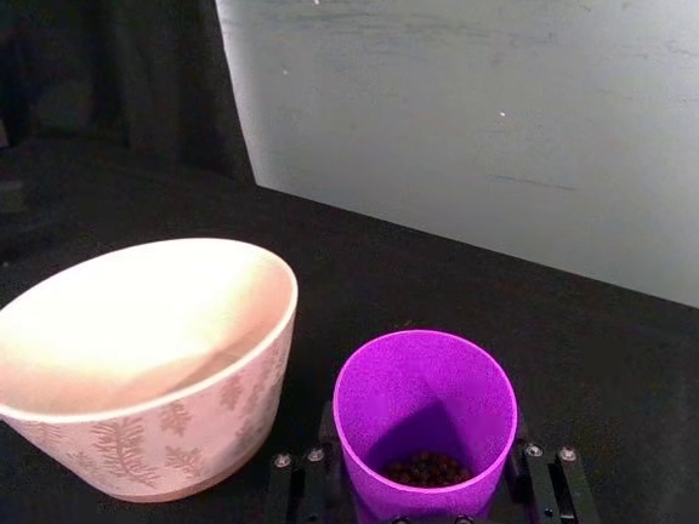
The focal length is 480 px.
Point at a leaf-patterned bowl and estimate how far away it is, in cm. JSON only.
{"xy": [146, 351], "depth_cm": 27.0}
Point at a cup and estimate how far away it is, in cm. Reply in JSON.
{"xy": [426, 417], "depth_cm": 16.7}
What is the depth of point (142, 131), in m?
0.821
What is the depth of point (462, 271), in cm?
37.8
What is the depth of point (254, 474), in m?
0.228
